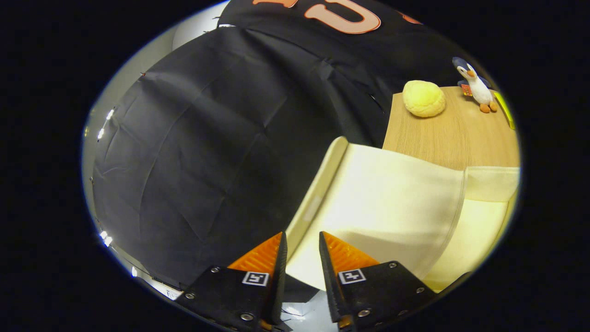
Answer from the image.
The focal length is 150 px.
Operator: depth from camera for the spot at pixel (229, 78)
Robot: around 53.4 centimetres
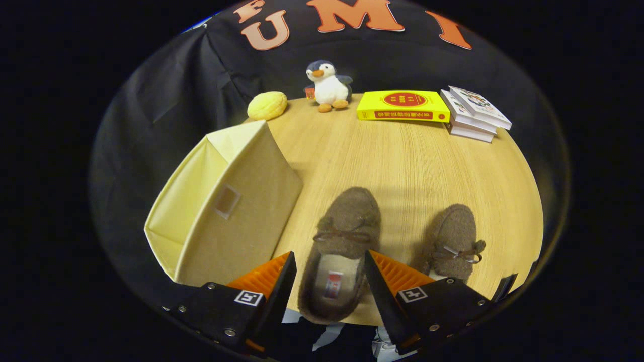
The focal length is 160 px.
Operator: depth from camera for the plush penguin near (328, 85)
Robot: around 44.1 centimetres
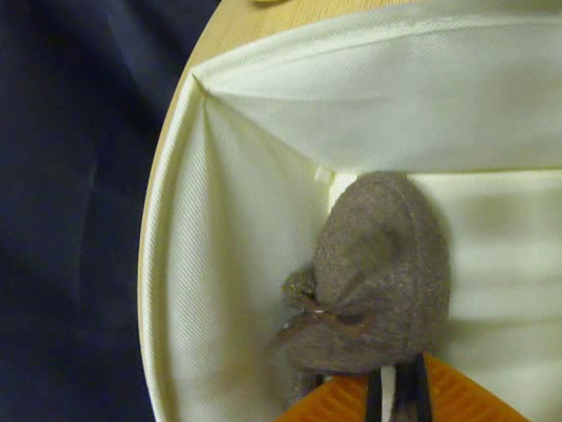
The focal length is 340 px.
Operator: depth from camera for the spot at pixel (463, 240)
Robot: around 19.6 centimetres
